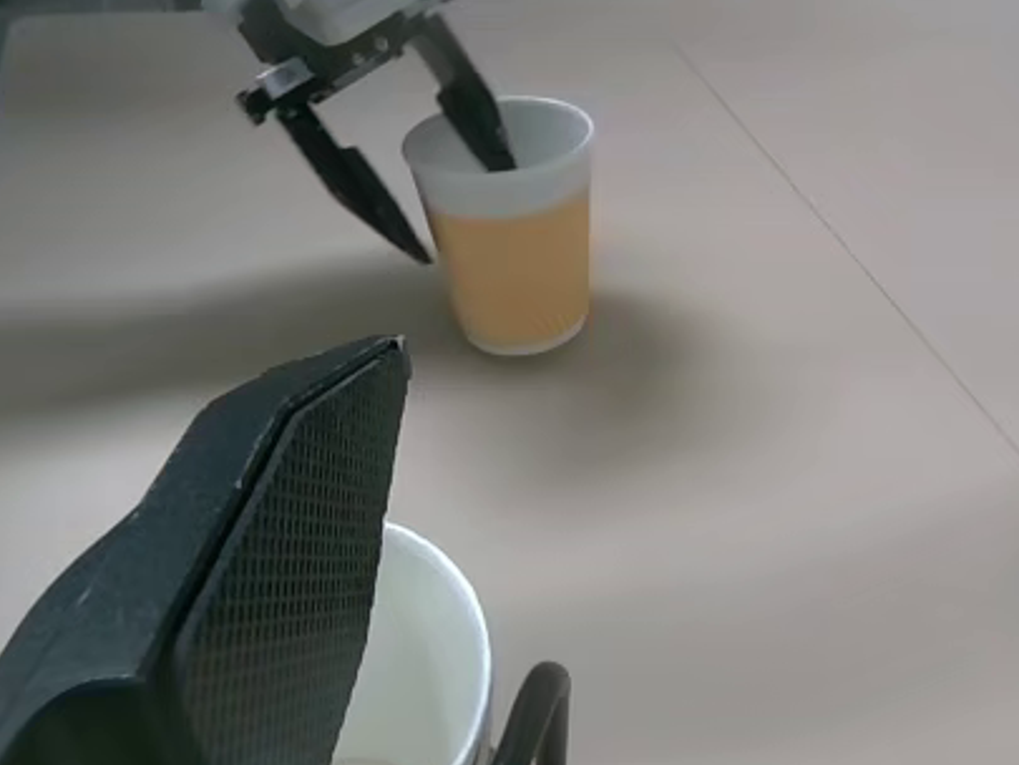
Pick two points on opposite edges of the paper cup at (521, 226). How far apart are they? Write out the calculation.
Actual size ≈ 5.9 cm
Edge pixels: (431, 226), (587, 226)
Apparent size = 587 - 431 = 156 px
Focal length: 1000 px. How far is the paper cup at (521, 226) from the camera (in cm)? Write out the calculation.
Depth = focal length · actual size / apparent size = 1000 · 5.9 / 156 = 37.8 cm
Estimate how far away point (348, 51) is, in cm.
33.7
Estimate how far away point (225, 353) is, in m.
0.393
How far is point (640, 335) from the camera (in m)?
0.426
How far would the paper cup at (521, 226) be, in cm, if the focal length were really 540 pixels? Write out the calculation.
Depth = focal length · actual size / apparent size = 540 · 5.9 / 156 = 20.4 cm
